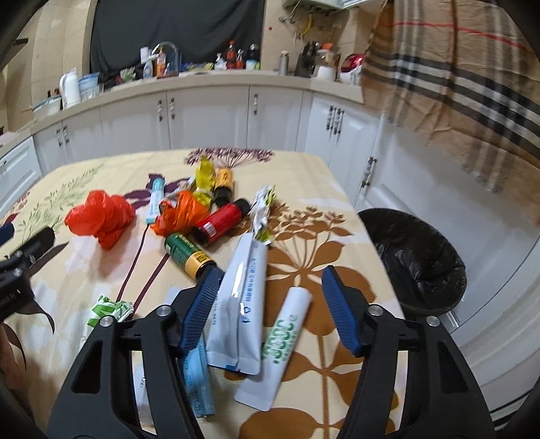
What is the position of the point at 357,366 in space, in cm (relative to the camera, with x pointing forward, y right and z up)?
(11.4, 6.4, -10.9)

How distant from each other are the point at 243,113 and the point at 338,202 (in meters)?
0.95

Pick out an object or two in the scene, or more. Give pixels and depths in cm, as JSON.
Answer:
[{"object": "orange bag", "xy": [179, 212], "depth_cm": 18.9}, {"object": "green bottle", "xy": [188, 254], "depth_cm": 16.3}, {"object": "black-lined bin", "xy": [418, 260], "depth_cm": 40.3}, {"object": "smaller white tube", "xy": [281, 341], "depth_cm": 12.3}, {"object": "crumpled red bag", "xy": [98, 219], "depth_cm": 14.8}, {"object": "large white tube", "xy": [244, 290], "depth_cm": 13.8}]

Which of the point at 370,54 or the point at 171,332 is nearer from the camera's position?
the point at 171,332

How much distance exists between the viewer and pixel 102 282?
0.479ft

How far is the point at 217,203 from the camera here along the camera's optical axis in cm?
24.5

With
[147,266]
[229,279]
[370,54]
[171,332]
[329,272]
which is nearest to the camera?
[171,332]

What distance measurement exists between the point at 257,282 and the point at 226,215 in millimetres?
89

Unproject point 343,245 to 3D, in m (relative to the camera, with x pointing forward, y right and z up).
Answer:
(0.213, 0.078, -0.030)

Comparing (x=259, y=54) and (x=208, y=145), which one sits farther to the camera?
(x=259, y=54)

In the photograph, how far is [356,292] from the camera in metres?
0.09

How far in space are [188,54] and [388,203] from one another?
168.3cm

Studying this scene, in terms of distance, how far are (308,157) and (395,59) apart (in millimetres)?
422

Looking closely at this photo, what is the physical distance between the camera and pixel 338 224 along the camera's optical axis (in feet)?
0.79

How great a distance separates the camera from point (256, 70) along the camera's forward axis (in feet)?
4.34

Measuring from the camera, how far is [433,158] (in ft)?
1.30

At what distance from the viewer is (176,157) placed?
1.229 ft

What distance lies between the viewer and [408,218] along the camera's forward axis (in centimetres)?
41.3
